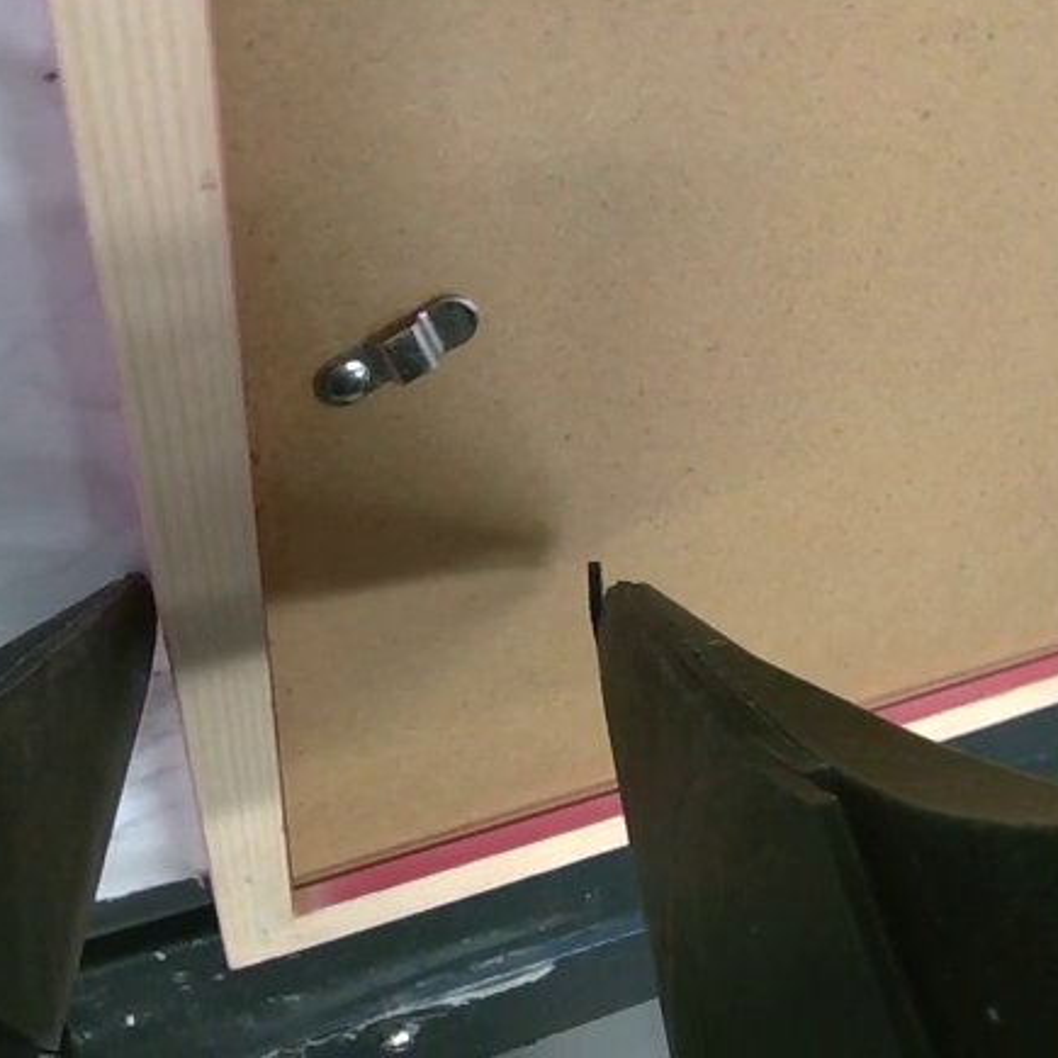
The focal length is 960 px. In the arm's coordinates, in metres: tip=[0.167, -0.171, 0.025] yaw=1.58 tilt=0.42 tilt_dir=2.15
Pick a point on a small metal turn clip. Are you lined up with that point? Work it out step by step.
Small metal turn clip: pixel (397, 349)
Spot straight below the gripper: (364, 570)
Gap right in the picture ≈ 0.006 m
Gap up in the picture ≈ 0.040 m
Picture right, in the arm's axes = (cos(yaw), sin(yaw)) = (cos(1.58), sin(1.58)) = (-0.009, 1.000)
Picture up, in the arm's axes = (-sin(yaw), cos(yaw)) = (-1.000, -0.009)
Move = gap right × picture right + gap up × picture up = 0.006 × (-0.009, 1.000) + 0.040 × (-1.000, -0.009) = (-0.040, 0.006) m
Goal = tip + move = (0.167, -0.171) + (-0.040, 0.006) = (0.127, -0.165) m
Distance to move = √((-0.040)² + 0.006²) = 0.040 m
Lined up (within 0.02 m)? 0.040 ≥ 0.02, so no
